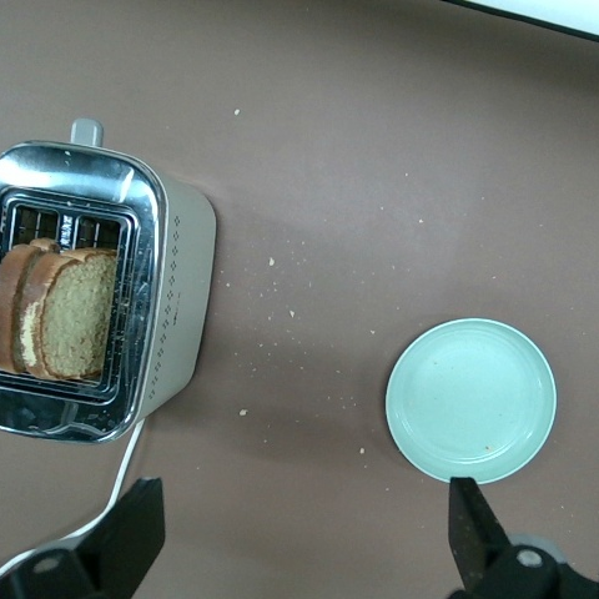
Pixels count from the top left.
(1) Reading the photo row by row from the top, which of the toaster located at [80, 194] or the slice located at [66, 300] would you reach first? Answer in JSON.
Solution: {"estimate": "the toaster"}
(2) If this photo were rotated 180 degrees, which side would the slice located at [66, 300] be on, right or left? Answer in JSON.
Solution: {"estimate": "right"}
(3) In an upside-down mirrored copy of this picture, flipped only top to bottom, which half holds the toaster located at [80, 194]: right or left? Answer in JSON.
Solution: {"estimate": "left"}
(4) To find the toaster located at [80, 194] in a copy of this photo rotated 180 degrees, should you look on the left or right? Answer in JSON.
Solution: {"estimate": "right"}
(5) After a vertical flip (top swapped with bottom), which half of the image would the slice located at [66, 300] be in, left or right? Answer in JSON.
Solution: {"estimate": "left"}
